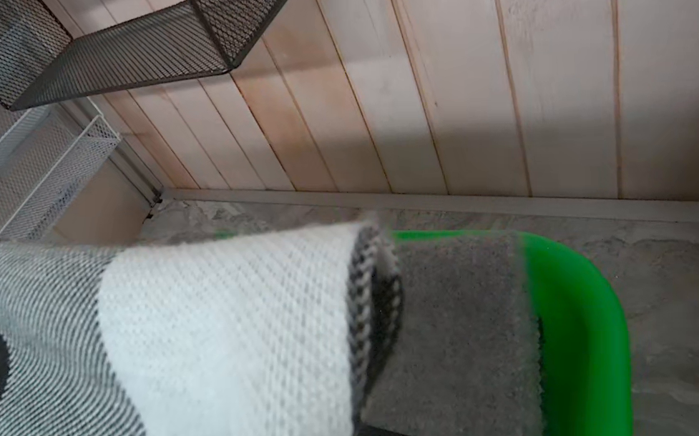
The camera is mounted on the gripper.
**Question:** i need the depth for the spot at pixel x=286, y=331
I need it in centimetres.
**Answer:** 7.7 cm

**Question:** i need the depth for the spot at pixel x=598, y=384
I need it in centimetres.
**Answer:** 26.9 cm

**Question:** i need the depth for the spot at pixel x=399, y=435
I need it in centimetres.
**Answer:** 27.9 cm

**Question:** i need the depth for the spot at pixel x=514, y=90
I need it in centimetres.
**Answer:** 42.8 cm

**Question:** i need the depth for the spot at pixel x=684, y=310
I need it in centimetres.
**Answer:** 37.0 cm

